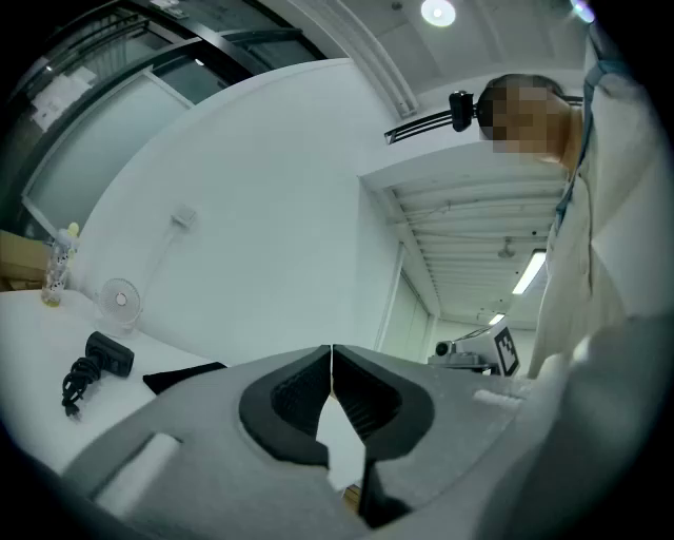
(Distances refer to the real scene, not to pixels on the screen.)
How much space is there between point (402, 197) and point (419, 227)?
22.78 inches

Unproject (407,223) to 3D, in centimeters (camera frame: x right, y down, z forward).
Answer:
(93.5, -58.1, 192.4)

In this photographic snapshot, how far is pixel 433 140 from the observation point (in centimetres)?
102.9

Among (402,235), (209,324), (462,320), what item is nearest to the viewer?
(209,324)

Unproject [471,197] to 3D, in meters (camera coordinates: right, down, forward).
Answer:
(1.500, -0.772, 1.353)

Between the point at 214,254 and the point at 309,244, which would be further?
the point at 309,244

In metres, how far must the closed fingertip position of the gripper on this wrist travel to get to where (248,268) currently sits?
0.786

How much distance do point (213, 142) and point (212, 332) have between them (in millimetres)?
950

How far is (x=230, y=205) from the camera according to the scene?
2.226 feet

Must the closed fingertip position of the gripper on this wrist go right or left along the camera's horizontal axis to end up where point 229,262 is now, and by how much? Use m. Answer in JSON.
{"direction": "left", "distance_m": 0.518}

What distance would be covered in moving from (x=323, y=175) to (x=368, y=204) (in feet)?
2.091

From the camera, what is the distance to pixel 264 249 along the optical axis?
2.683 ft

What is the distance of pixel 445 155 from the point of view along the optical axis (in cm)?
94.8

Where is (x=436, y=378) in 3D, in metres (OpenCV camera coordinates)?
(0.049, 0.054, 0.060)

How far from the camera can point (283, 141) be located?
86.5 cm

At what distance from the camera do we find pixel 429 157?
102.7 centimetres

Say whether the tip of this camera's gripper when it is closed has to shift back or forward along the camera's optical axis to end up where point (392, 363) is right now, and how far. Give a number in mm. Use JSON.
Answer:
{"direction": "back", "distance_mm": 31}

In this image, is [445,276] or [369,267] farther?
[445,276]

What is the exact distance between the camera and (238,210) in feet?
2.332

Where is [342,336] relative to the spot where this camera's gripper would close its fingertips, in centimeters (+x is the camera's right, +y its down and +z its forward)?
(5.9, 54.5, 119.7)

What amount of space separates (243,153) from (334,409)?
1333mm

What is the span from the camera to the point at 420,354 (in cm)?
434.3

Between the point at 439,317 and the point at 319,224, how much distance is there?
5.602 meters

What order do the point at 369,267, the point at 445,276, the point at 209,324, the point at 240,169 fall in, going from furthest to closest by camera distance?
the point at 445,276 > the point at 369,267 > the point at 240,169 > the point at 209,324

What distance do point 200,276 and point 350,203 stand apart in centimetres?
123.0

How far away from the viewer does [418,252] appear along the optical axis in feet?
8.348

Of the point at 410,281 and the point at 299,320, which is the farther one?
the point at 410,281
